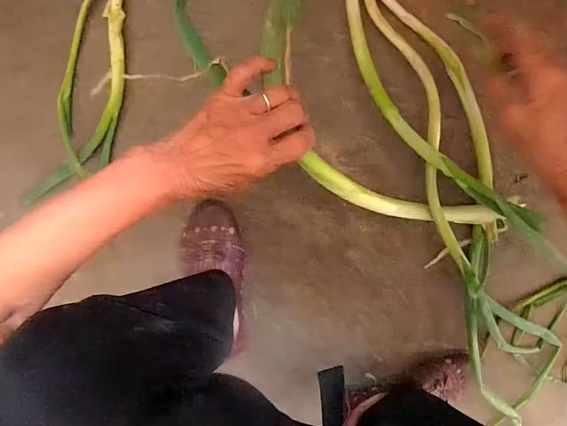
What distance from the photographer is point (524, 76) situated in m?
0.234

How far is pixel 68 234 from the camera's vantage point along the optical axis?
266 mm

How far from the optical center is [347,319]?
51.6 cm

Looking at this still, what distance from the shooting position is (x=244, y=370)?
57.2 cm

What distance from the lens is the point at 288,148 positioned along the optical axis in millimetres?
314

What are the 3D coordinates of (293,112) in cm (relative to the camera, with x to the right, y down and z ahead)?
(0.8, -7.8, 30.8)

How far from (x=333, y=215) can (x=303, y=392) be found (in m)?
0.273

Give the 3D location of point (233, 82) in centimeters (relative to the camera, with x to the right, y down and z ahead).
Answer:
(-3.8, -9.8, 29.4)

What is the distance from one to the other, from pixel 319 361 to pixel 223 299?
21.6 cm

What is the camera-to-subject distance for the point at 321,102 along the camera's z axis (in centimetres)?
44.6

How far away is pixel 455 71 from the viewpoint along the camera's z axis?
379mm

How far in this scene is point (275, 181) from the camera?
50.6 centimetres

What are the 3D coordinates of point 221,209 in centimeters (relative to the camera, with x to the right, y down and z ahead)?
(-7.6, -0.4, 49.0)

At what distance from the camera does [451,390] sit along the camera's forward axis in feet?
1.619
